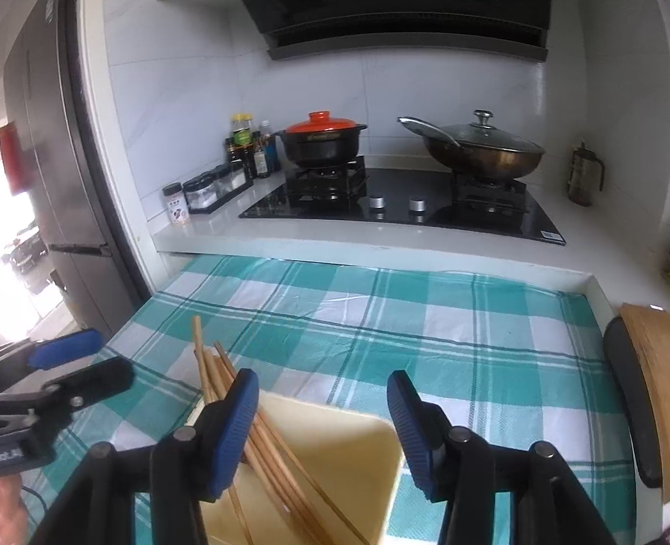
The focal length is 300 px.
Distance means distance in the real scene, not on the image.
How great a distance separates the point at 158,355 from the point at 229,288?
0.626 feet

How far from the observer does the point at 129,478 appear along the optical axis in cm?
5.9

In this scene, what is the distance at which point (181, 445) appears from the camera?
2.75 inches

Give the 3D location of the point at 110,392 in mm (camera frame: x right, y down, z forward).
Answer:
(-109, 56, 108)

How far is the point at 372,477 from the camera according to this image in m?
0.244

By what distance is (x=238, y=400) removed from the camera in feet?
0.328

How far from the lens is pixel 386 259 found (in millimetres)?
544

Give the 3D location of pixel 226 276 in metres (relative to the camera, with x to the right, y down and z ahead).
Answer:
(-0.223, 0.007, 0.594)

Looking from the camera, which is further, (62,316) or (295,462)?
(62,316)

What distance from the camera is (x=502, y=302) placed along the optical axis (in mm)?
450

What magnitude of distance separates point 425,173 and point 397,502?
2.892 feet

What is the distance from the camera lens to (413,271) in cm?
53.6

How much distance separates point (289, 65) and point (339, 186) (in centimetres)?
56.8

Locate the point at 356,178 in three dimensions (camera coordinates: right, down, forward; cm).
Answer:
(6.0, -26.1, 81.2)

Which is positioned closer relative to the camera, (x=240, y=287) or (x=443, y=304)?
(x=443, y=304)

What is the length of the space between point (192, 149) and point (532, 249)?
3.108 feet

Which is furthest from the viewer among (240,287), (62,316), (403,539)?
(62,316)

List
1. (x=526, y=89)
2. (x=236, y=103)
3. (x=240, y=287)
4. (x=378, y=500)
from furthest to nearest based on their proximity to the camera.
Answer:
(x=236, y=103), (x=526, y=89), (x=240, y=287), (x=378, y=500)

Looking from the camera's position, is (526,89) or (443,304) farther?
(526,89)

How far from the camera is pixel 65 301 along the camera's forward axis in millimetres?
1328

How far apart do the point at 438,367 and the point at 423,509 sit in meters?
0.186

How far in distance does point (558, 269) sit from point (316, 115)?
26.25 inches

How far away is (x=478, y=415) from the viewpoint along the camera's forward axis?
0.295 metres
